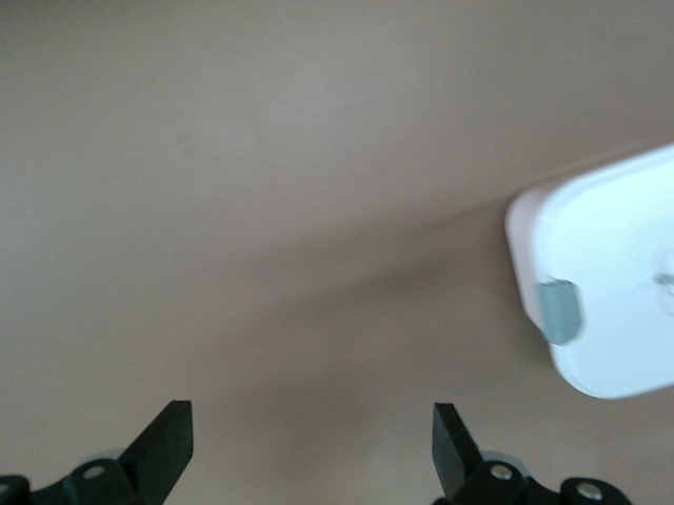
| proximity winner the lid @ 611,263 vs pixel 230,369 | lid @ 611,263 |
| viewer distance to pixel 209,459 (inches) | 24.1 |
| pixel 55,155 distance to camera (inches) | 19.9 |
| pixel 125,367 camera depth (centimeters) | 57.6 |
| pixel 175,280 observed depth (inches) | 21.5 |
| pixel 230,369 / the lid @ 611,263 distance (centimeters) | 48.4 |
